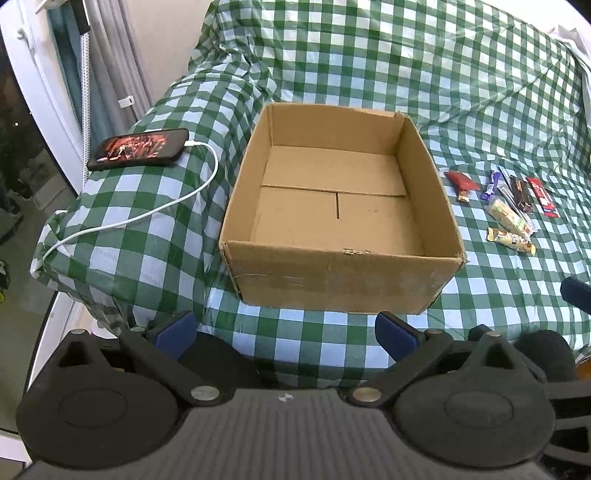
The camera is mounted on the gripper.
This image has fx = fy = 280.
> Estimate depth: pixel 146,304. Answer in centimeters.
Depth: 26.4 cm.
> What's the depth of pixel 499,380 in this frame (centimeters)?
Its depth is about 5.2 cm.
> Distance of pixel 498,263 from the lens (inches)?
Approximately 15.5 in.
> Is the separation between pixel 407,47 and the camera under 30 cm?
nope
